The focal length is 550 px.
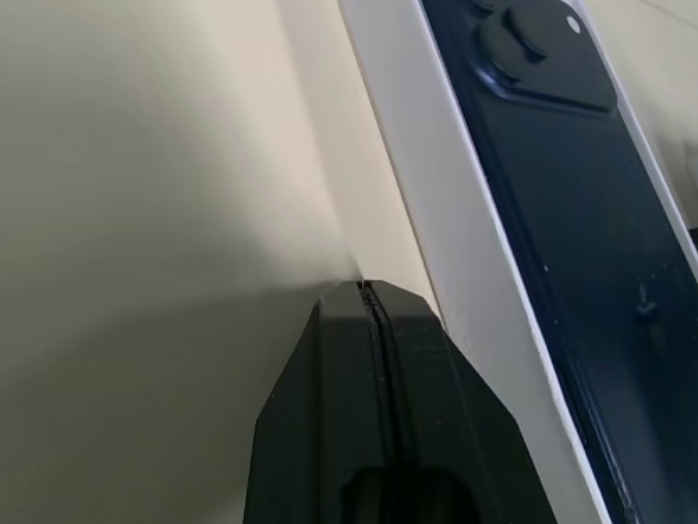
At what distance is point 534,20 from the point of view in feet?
0.474

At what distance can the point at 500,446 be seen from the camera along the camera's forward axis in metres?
0.063

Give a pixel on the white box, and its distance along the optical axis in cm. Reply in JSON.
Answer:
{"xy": [453, 229], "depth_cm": 12.0}

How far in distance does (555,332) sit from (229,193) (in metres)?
0.068

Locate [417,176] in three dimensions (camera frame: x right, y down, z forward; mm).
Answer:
(16, -20, 128)

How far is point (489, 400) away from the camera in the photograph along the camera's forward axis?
0.068m

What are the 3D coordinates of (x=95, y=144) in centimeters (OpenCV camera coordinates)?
(-4.2, -1.9, 8.8)

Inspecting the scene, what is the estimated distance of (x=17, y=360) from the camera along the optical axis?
2.86 inches

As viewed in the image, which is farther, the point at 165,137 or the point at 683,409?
the point at 683,409

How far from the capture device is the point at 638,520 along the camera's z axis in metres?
0.103

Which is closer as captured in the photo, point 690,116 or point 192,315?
point 192,315

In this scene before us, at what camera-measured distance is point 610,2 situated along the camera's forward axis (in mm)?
275

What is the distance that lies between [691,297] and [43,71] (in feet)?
0.548

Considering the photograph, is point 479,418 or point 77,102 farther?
point 77,102

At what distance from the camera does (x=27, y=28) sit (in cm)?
8.7

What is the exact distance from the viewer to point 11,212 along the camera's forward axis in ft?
0.251

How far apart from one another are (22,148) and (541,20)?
0.132m

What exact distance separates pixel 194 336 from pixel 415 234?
0.062m
